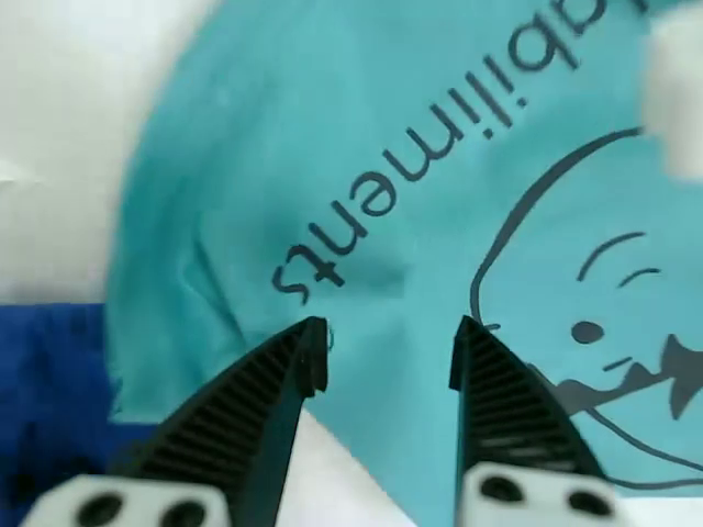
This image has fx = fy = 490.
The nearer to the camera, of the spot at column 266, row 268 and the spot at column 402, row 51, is the spot at column 402, row 51.
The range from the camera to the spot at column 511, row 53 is 135 millimeters.
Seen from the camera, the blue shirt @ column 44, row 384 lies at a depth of 145 millimeters.
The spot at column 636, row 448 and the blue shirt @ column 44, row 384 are 200 millimeters apart.
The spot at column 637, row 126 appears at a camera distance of 141 millimeters.
